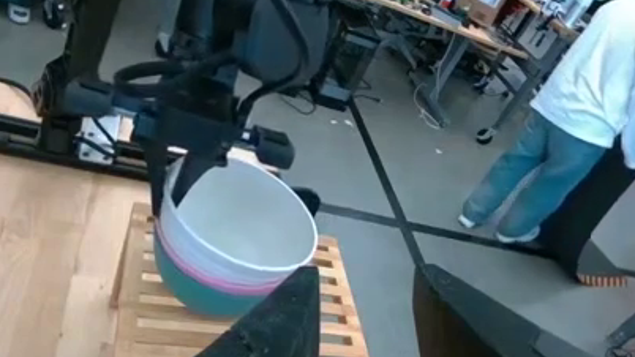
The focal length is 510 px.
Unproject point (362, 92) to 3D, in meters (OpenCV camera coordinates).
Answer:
(0.334, -0.641, 3.853)

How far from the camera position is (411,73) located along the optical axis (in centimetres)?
458.5

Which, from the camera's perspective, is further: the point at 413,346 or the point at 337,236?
the point at 337,236

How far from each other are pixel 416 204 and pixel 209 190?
8.180 feet

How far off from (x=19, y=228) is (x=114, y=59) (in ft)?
7.671

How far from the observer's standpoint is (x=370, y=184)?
2.873m

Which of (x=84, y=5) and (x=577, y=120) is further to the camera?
(x=577, y=120)

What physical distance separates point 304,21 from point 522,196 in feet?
8.780

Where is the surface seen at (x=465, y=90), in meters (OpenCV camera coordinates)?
(1.373, -0.813, 4.790)

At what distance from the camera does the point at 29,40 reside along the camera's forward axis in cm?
260.9

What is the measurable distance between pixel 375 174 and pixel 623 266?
1810mm

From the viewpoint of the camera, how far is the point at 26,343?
56.6 centimetres

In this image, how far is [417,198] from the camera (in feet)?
9.755

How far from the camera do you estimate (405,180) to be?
10.060 feet

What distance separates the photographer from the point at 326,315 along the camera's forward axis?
21.94 inches

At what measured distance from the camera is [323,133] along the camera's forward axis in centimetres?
311.7

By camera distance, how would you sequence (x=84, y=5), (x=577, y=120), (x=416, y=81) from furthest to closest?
(x=416, y=81), (x=577, y=120), (x=84, y=5)

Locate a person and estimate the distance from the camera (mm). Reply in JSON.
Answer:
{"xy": [597, 116], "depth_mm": 2257}
